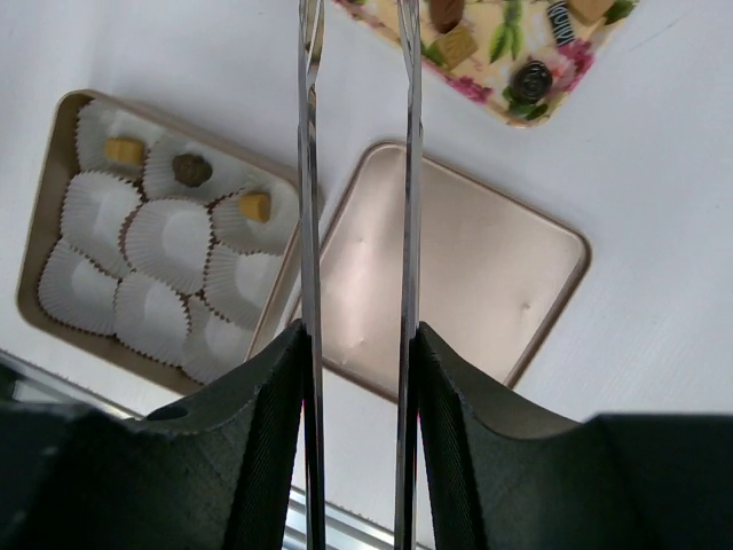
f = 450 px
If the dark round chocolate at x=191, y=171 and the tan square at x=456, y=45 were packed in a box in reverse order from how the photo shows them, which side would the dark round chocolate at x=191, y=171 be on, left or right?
right
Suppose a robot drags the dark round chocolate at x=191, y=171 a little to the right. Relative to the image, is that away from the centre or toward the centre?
toward the centre
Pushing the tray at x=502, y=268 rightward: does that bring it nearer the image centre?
no
